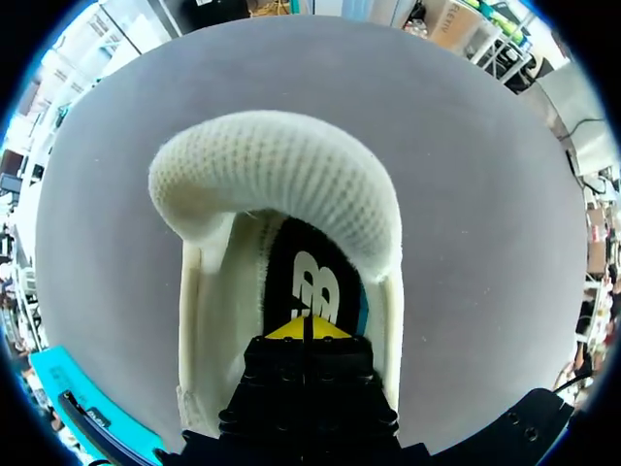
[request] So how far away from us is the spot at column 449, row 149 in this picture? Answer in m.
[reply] The camera is 0.144 m from the spot at column 449, row 149.
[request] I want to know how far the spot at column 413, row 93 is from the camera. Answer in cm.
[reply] It's about 14.9 cm away.
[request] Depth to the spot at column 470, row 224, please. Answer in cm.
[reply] Somewhere near 13.9 cm.
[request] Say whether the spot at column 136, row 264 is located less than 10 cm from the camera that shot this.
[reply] No.
